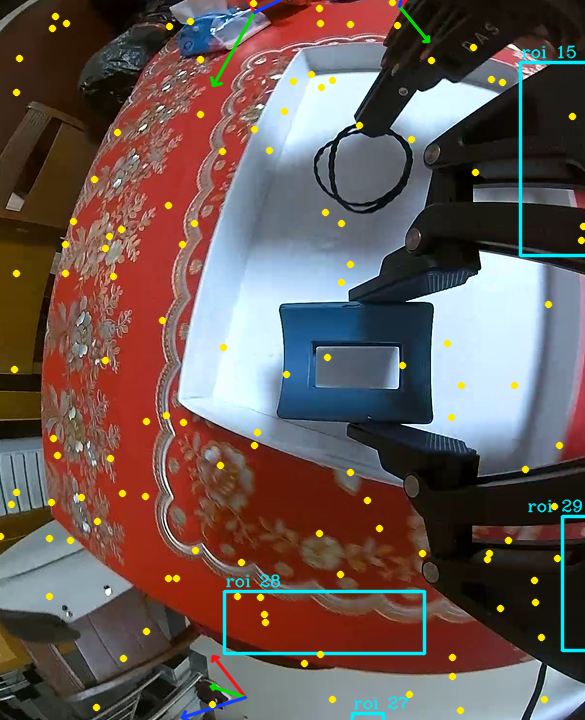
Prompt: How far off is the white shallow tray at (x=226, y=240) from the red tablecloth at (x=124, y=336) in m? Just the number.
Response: 0.134

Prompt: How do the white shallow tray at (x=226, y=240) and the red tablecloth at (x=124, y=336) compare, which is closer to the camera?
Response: white shallow tray

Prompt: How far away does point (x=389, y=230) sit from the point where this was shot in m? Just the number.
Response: 0.162

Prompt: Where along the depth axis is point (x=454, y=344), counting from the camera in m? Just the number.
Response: 0.146

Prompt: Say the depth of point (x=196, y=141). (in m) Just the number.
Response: 0.233

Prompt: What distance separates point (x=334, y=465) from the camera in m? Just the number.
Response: 0.132

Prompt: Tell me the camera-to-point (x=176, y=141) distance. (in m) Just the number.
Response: 0.245

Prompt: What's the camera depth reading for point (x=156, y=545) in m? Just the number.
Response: 0.207

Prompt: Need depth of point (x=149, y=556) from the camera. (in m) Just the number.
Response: 0.209

